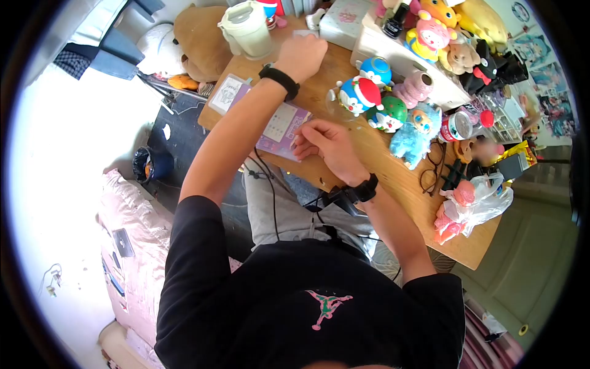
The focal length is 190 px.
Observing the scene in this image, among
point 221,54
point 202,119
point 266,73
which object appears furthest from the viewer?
point 221,54

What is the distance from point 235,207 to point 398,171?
3.616ft

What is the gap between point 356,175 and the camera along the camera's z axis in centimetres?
33.0

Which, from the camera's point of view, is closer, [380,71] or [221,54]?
[380,71]

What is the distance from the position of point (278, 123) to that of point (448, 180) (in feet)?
1.434

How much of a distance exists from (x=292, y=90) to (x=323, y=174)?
0.194 m

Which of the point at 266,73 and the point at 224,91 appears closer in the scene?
the point at 266,73

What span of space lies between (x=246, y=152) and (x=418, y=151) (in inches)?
13.84

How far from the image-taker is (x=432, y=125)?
313 millimetres

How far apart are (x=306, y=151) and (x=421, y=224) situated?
1.121 feet

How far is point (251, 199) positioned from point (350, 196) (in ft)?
1.208

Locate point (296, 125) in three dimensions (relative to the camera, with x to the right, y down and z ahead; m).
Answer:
(-0.002, -0.105, 0.373)

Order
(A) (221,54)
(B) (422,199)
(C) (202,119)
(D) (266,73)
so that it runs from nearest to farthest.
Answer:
(D) (266,73) → (B) (422,199) → (C) (202,119) → (A) (221,54)

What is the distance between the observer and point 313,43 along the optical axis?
290 millimetres

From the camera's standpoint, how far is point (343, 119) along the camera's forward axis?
1.310ft

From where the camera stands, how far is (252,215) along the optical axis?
0.612 metres

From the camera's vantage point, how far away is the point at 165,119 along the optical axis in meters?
1.171

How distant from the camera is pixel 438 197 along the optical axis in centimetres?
37.6

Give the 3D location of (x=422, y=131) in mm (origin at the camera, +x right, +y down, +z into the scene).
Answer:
(266, -97, 331)

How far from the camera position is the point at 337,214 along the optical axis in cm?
59.0

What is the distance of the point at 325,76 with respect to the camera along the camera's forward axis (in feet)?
1.307

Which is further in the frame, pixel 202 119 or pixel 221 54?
pixel 221 54

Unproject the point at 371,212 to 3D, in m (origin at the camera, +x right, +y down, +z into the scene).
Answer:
(0.149, 0.071, 0.358)
